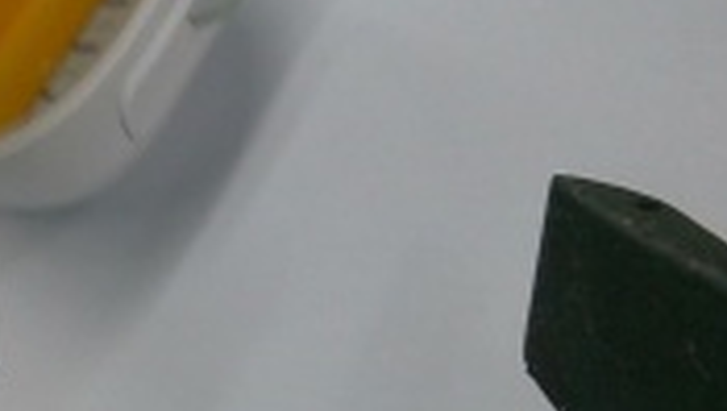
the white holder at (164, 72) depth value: 0.22 m.
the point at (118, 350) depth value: 0.23 m.
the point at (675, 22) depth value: 0.29 m.
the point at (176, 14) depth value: 0.22 m.
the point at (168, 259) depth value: 0.24 m.
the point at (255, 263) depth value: 0.25 m.
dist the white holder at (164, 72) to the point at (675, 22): 0.16 m.
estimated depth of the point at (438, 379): 0.23 m.
